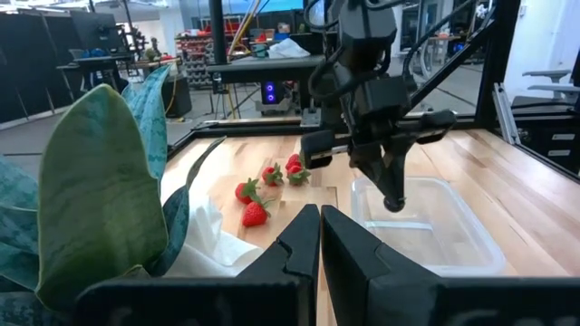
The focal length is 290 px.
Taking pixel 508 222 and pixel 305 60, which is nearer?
pixel 508 222

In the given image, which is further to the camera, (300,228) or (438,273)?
(438,273)

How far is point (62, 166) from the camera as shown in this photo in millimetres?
80

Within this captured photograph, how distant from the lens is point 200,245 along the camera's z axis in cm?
22.1

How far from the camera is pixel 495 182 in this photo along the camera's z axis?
1.604 feet

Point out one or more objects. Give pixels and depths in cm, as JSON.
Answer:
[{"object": "small dark round fruit", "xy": [395, 206], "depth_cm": 34.9}]

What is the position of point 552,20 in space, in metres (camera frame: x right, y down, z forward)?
(2.723, -1.528, 3.051)

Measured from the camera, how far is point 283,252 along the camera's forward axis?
0.225 feet

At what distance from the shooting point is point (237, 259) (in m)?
0.32

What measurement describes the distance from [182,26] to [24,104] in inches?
92.61

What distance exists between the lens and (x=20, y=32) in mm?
3523

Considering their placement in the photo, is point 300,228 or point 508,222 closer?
point 300,228

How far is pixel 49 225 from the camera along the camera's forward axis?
8.9 cm

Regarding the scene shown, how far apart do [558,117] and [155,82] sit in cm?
87.9

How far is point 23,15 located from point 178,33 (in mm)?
1825

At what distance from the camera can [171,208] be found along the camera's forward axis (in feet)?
0.59

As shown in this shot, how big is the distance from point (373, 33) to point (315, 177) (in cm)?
29.0

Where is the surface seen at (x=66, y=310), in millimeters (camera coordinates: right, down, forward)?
(-111, 71, 142)
